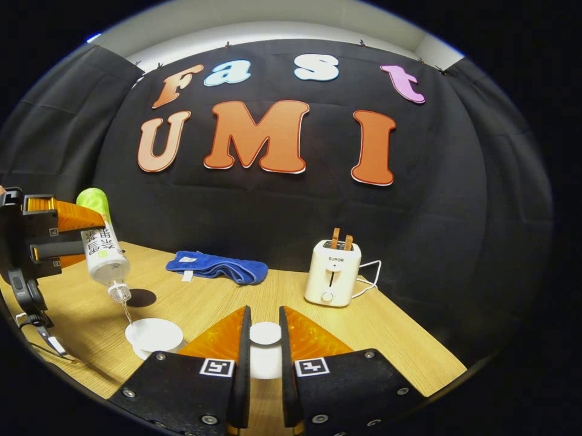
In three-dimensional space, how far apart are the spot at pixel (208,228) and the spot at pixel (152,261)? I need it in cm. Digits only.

27.3

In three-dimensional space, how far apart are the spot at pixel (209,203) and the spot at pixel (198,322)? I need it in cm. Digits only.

46.9

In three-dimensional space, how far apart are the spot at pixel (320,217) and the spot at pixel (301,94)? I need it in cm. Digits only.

51.3

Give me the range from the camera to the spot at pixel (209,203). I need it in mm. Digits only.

646

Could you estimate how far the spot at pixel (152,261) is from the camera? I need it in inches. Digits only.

22.7

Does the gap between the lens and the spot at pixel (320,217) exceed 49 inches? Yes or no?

No

